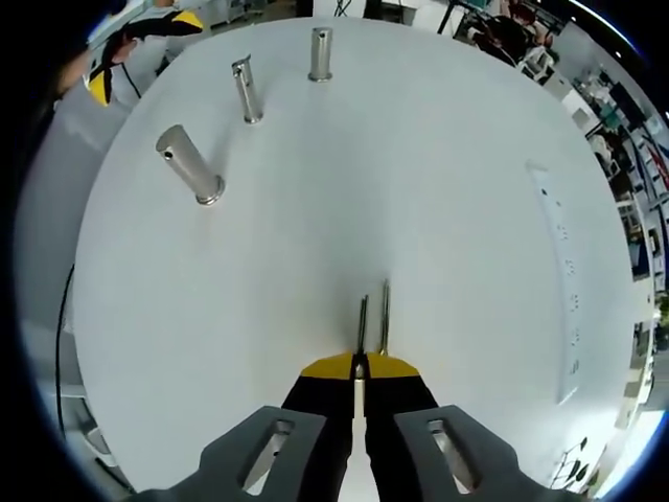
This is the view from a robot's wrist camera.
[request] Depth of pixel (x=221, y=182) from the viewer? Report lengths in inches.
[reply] around 5.6 in
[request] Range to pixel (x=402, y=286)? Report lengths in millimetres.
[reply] around 138 mm
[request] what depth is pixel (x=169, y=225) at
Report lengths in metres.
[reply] around 0.132 m
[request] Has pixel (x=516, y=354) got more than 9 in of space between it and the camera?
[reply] no
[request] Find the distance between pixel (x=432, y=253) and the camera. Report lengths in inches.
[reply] around 5.7 in
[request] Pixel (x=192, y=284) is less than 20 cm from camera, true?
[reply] yes
